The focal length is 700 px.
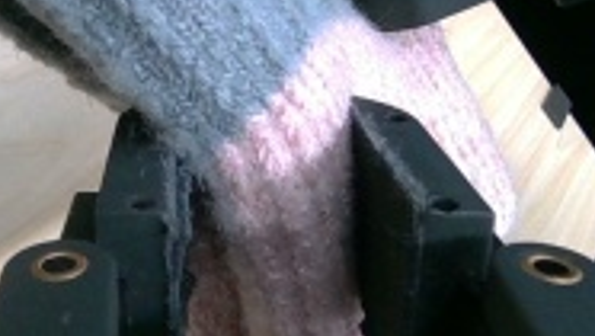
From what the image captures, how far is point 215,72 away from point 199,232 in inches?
0.86

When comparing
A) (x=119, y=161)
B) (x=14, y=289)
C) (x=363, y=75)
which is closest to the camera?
(x=14, y=289)

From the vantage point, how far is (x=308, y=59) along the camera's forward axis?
0.316ft

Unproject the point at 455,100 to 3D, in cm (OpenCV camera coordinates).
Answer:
(2.9, -1.3, 13.6)

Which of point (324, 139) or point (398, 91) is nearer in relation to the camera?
point (324, 139)

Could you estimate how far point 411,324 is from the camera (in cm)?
7.9

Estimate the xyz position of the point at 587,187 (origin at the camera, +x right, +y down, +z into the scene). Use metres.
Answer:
(0.204, 0.012, 0.531)

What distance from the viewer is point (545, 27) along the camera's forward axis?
60.3 cm

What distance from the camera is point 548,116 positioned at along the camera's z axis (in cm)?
53.4

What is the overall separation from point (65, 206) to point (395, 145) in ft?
0.56

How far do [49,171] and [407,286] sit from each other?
182 millimetres

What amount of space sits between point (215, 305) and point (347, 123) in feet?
0.10

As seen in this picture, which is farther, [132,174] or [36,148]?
[36,148]

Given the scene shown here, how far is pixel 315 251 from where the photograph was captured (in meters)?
0.09

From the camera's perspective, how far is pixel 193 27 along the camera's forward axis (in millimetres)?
84

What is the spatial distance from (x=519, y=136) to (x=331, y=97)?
0.42m

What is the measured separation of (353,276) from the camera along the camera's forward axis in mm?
97

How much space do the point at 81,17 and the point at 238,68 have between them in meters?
0.02

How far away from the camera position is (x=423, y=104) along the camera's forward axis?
0.417 ft

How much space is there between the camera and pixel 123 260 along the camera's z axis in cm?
7.4

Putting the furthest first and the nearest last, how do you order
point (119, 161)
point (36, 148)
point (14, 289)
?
point (36, 148) → point (119, 161) → point (14, 289)

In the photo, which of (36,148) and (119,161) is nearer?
(119,161)

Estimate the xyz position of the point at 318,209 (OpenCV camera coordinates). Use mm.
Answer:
(2, 5, 93)
